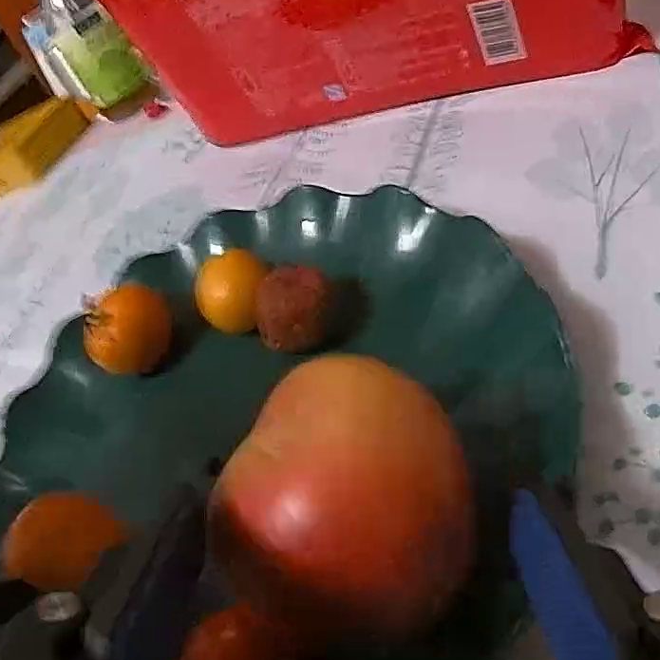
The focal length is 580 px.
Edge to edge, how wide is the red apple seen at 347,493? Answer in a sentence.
From the image, the width of the red apple seen at 347,493 is estimated at 5.8 centimeters.
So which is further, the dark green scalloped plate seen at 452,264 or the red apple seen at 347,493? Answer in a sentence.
Of the dark green scalloped plate seen at 452,264 and the red apple seen at 347,493, the one farther from the camera is the dark green scalloped plate.
